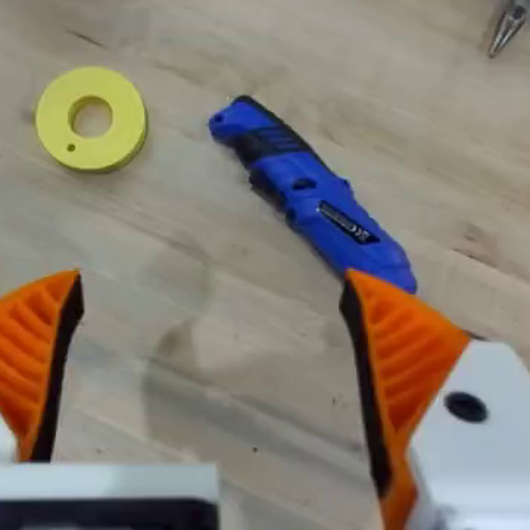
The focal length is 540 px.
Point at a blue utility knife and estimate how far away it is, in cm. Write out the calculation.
Position in the image: (311, 199)
Edges: (290, 227), (342, 177)
Size in pixels = √((342 − 290)² + (227 − 177)²) = 72 px
True size ≈ 5.5 cm
Distance = focal length × true size ÷ size in pixels = 540 × 5.5 ÷ 72 = 41.2 cm
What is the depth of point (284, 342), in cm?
42.7
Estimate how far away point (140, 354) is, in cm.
42.5
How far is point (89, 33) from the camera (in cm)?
46.8
